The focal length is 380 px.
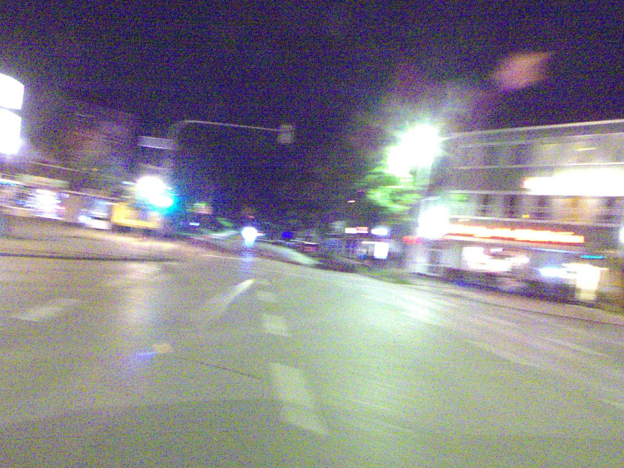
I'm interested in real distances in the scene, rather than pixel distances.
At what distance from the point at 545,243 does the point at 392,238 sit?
1567 centimetres

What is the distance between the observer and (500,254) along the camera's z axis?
30511mm

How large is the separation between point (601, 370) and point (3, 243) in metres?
16.1

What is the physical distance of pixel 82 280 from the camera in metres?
8.19

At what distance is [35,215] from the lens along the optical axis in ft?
105

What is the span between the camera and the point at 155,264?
13.7m

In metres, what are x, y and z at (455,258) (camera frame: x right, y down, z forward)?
(10.64, 1.78, 29.05)

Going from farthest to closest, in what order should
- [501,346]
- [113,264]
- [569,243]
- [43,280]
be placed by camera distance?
[569,243], [113,264], [501,346], [43,280]

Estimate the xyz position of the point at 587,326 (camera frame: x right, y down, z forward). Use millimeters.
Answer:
(10723, 3475, 15403)

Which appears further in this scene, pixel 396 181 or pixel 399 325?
pixel 396 181

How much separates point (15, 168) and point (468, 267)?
119 feet

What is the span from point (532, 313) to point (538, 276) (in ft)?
32.0

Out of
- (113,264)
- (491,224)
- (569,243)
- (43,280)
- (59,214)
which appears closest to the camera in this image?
(43,280)

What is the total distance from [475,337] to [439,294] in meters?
10.7

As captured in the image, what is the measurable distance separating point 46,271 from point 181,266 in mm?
5570

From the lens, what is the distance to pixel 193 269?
546 inches

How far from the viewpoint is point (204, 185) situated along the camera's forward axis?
4507 centimetres

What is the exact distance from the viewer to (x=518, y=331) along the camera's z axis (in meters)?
11.5

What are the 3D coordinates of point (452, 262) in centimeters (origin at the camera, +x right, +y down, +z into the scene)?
(1046, 204, 2915)

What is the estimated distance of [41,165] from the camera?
31.3 meters

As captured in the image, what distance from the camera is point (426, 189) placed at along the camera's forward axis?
26.5 m

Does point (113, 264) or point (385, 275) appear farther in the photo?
point (385, 275)

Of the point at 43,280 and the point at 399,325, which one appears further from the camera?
the point at 399,325
